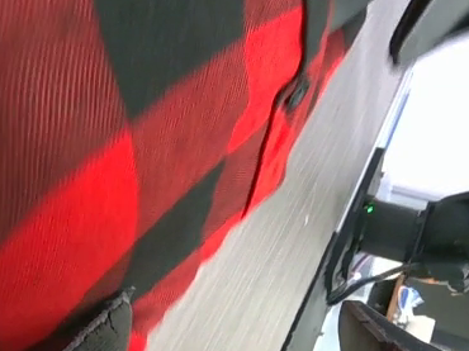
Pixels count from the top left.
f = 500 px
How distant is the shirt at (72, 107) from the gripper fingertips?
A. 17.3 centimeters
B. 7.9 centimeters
B.
